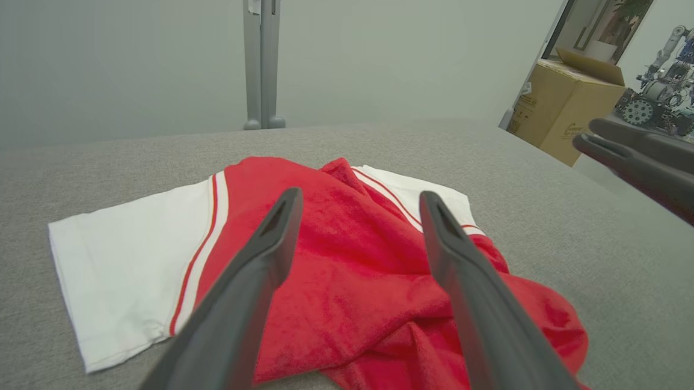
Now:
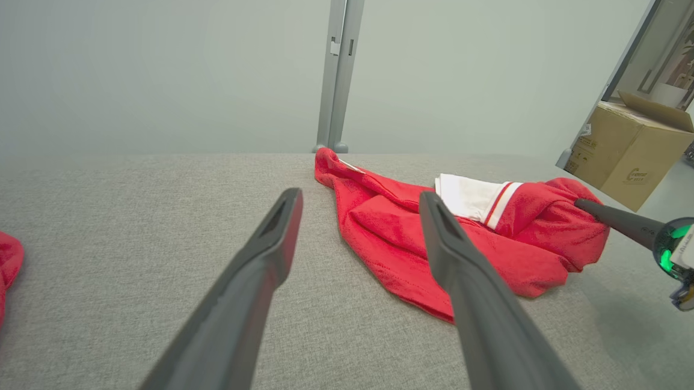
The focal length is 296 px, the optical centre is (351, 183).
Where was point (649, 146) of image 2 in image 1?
[584, 102]
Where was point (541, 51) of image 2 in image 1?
[481, 7]
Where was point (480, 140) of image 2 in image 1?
[425, 105]
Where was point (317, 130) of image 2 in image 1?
[246, 104]
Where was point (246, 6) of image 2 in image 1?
out of view
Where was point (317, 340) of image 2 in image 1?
hidden
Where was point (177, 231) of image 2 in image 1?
[27, 254]
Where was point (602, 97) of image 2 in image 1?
[541, 55]
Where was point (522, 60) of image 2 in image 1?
[462, 17]
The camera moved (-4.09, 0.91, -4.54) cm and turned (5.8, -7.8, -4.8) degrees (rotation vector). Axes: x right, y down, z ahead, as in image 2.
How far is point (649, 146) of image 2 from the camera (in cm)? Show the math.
In image 1: (584, 102)
Lens distortion: too large to triangulate
Estimated depth ≈ 94.2 cm
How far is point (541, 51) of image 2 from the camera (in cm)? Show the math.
In image 1: (481, 7)
Lens distortion: small
Without the rotation = (481, 7) rotated by (-5.8, 7.8, 4.8) degrees = (538, 47)
Parallax in y = 47 - 51 = -4 px, too small to triangulate
Estimated depth ≈ 80.6 cm
